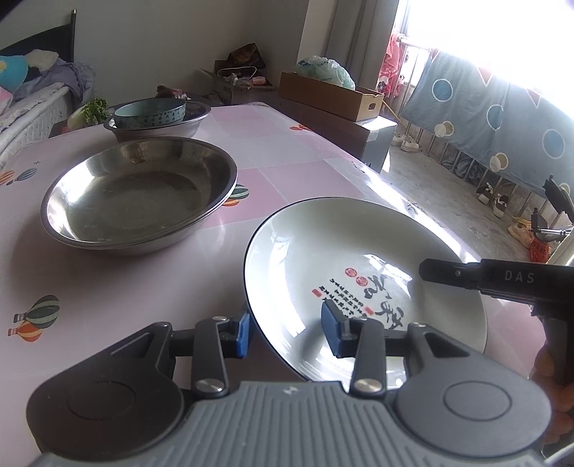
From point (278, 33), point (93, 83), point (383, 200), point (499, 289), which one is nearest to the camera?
point (499, 289)

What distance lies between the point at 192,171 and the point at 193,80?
5.904 ft

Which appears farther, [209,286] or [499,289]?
[209,286]

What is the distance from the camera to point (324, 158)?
0.376 metres

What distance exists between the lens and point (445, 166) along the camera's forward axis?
82.16 inches

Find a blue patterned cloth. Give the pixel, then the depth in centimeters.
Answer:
[502,119], 141.9 centimeters

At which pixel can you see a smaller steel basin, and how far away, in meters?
(161, 128), 0.289 meters

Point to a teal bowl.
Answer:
(151, 113)

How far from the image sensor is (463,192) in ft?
5.719

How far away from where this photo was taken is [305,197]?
291mm

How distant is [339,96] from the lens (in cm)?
90.4

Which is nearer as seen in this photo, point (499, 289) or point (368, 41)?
point (499, 289)

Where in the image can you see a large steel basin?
(140, 194)

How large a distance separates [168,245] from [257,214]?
0.310 feet

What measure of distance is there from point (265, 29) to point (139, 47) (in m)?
0.880

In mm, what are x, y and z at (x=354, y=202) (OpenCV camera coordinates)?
(54, -35, 218)

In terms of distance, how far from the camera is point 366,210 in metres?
0.218

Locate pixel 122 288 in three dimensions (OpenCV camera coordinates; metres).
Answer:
(-0.122, 0.032, 0.165)

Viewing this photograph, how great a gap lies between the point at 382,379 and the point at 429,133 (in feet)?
8.651

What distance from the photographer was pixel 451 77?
165.3cm

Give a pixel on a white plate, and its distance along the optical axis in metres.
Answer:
(323, 259), 0.197 metres

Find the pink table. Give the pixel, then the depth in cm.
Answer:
(108,287), 16.2 cm

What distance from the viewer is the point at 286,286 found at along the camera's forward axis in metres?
0.174
